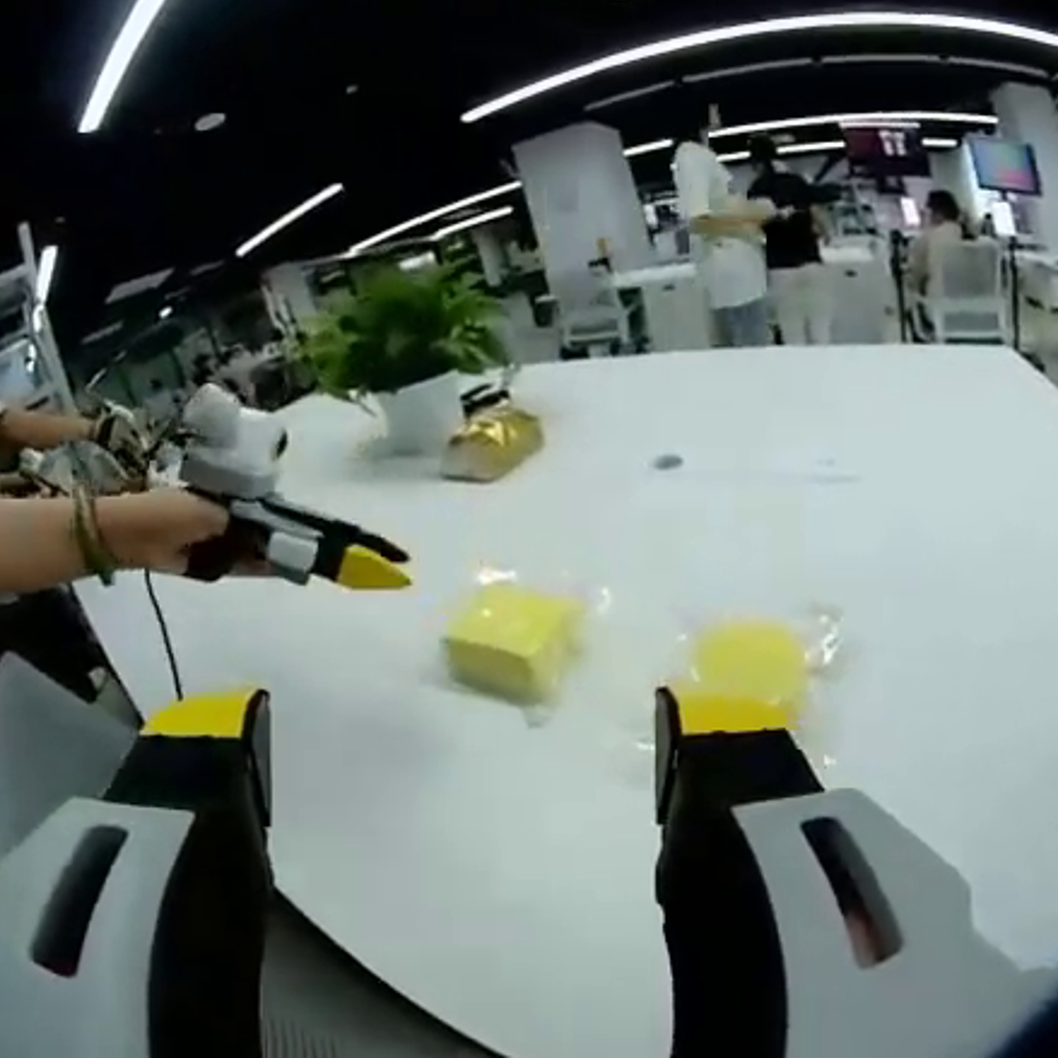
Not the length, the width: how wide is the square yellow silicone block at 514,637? 96 millimetres.
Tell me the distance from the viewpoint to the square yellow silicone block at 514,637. 349 millimetres.
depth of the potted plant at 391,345 823 millimetres.
